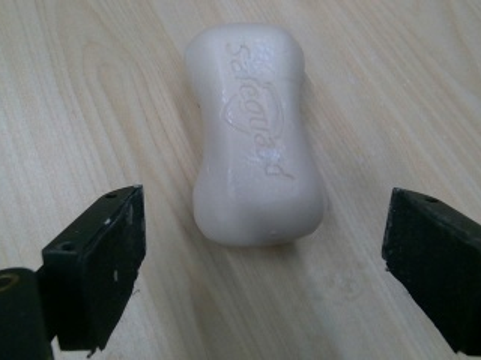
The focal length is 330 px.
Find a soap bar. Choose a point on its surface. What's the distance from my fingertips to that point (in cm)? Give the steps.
Where the fingertips would meet: at (258, 198), depth ≈ 11.2 cm
Soap bar: at (256, 128), depth ≈ 12.0 cm
Ahead = object depth − fingertip depth = 12.0 − 11.2 = 0.8 cm
Right of the fingertips ≈ 0.0 cm
Down from the fingertips ≈ -2.5 cm
Total distance = √(ahead² + right² + down²) = √(0.8² + 0.0² + (-2.5)²) = 2.6 cm
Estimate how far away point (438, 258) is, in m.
0.075
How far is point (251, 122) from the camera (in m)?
0.121
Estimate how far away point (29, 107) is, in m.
0.145
